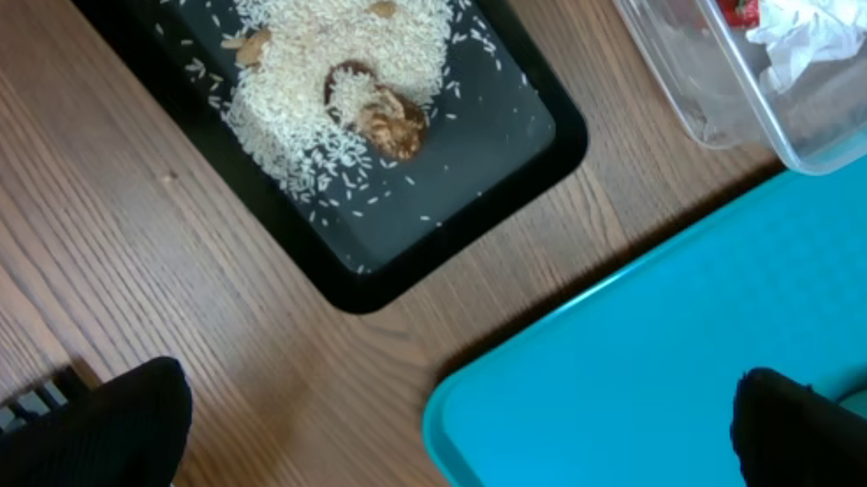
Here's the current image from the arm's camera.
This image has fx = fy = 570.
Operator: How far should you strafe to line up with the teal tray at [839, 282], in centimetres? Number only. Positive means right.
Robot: +26.8
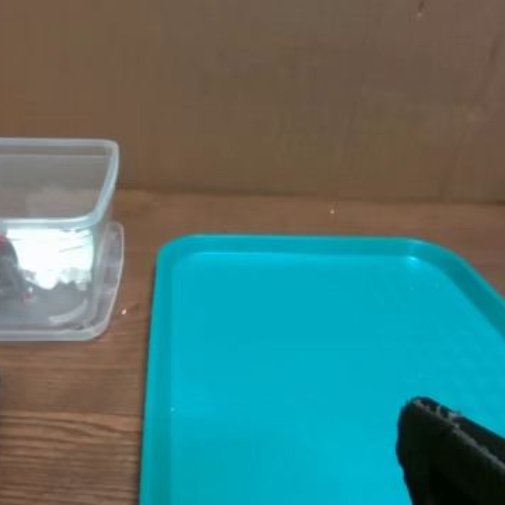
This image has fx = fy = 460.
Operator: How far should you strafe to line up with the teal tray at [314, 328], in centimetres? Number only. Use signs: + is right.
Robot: +10.6
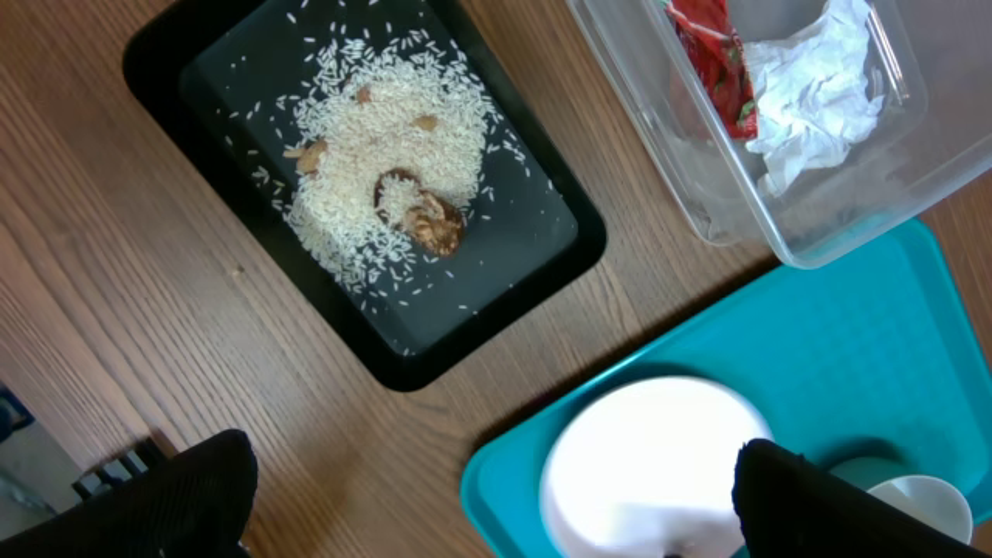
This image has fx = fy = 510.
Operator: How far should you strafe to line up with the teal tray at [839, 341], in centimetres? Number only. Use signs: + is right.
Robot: +27.4
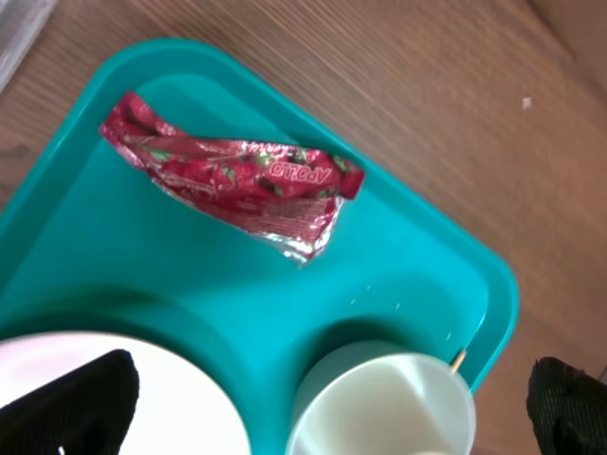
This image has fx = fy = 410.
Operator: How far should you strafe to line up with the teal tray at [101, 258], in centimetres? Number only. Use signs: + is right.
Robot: -12.6
